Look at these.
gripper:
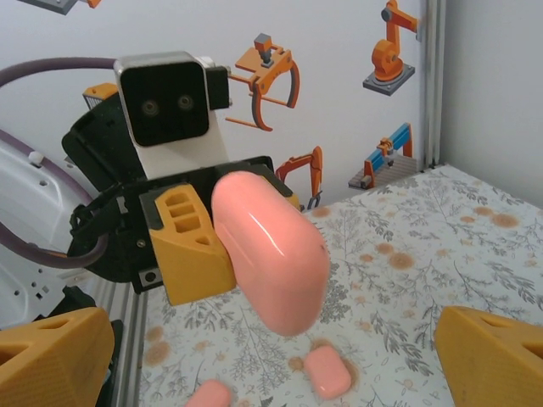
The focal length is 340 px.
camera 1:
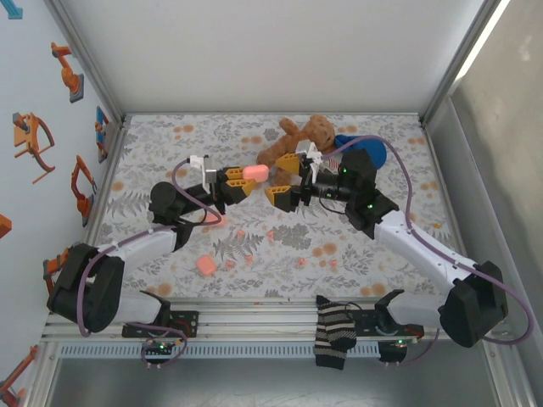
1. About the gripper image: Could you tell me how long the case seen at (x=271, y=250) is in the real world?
It measures roughly 0.059 m.
